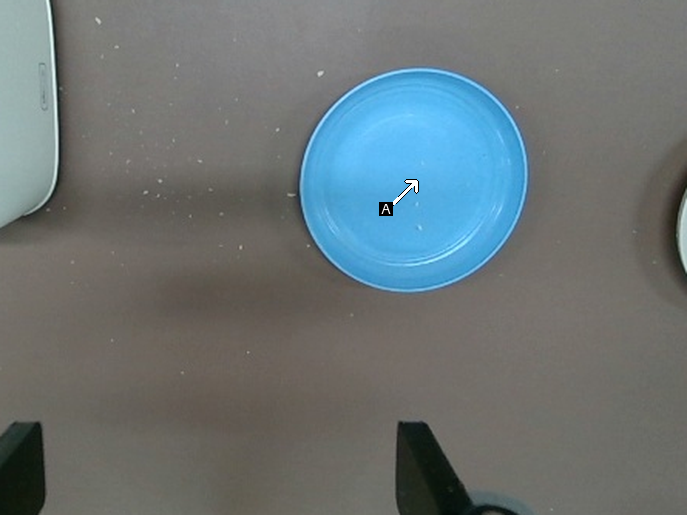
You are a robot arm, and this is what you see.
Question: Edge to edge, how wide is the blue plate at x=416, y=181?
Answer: About 7.8 inches

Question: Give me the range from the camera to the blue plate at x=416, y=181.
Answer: About 21.2 inches

